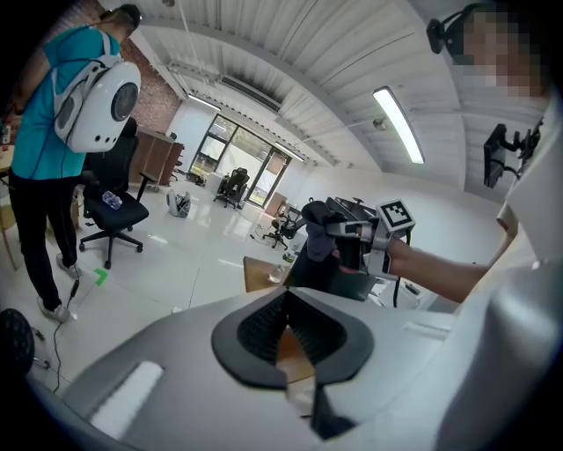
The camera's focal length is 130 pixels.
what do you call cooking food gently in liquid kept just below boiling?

Simmering

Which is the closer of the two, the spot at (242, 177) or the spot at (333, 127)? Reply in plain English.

The spot at (333, 127) is in front.

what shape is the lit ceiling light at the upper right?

It's a long, narrow rectangle.

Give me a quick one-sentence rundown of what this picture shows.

A fisheye view from above a black two-jawed gripper shows a bright office with a white ceiling, scattered office chairs, a person wearing a white backpack on the left, and another person's arm reaching in from the right.

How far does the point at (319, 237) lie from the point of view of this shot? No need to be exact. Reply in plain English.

About 1 foot.

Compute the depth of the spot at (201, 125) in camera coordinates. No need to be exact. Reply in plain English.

About 12 feet.

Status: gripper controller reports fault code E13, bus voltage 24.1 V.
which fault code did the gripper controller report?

It reported fault code E13.

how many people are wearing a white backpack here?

Just one person is.

